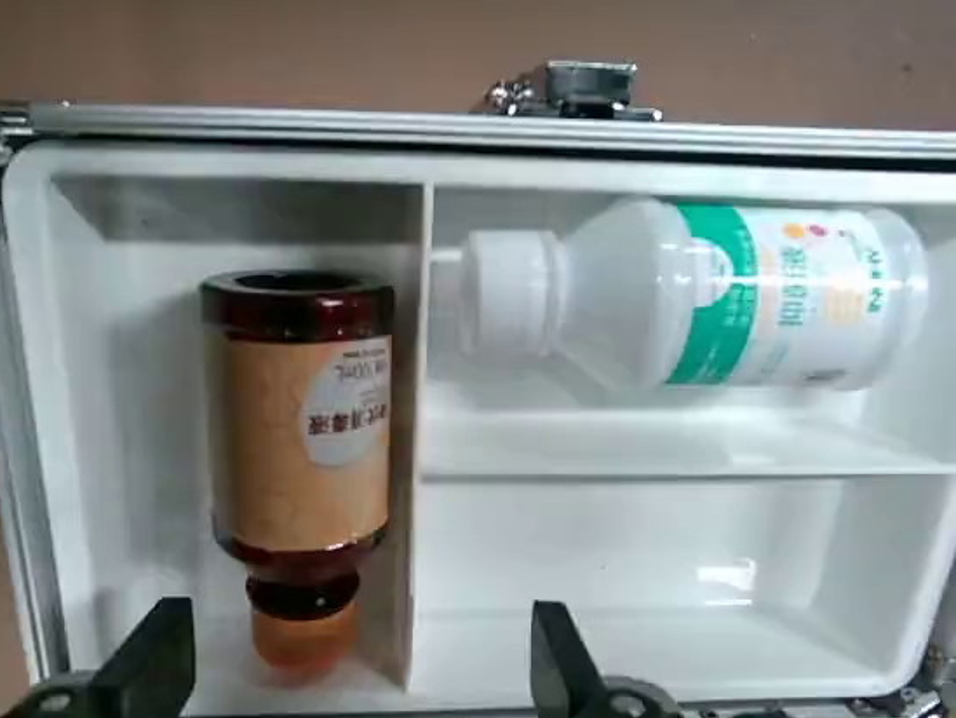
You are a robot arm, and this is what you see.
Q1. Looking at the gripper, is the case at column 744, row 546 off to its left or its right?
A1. right

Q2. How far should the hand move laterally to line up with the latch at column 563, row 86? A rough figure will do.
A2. 0.04 metres to the right

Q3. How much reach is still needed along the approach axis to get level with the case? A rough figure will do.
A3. 0.06 metres

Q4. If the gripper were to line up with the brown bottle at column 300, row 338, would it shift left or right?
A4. left

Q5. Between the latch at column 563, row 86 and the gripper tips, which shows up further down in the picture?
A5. the gripper tips

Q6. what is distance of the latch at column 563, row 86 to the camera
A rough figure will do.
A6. 0.13 metres

